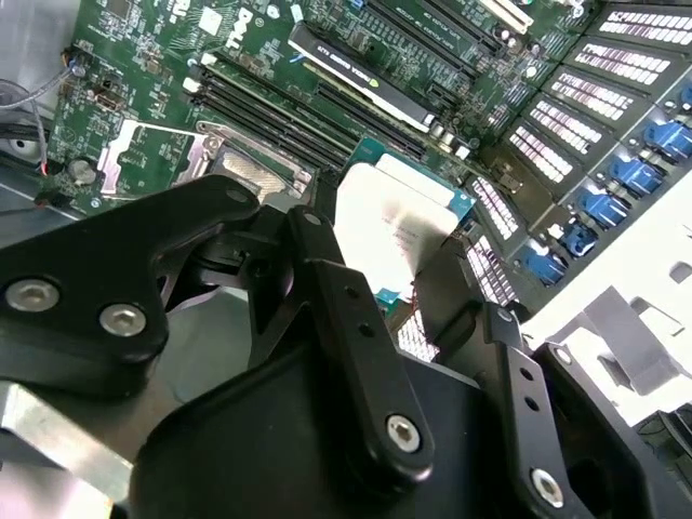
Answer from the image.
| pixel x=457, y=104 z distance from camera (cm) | 29.5 |
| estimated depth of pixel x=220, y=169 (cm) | 32.0 |
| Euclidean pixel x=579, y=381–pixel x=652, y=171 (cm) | 14.0 |
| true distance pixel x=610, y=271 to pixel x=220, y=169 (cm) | 25.9 |
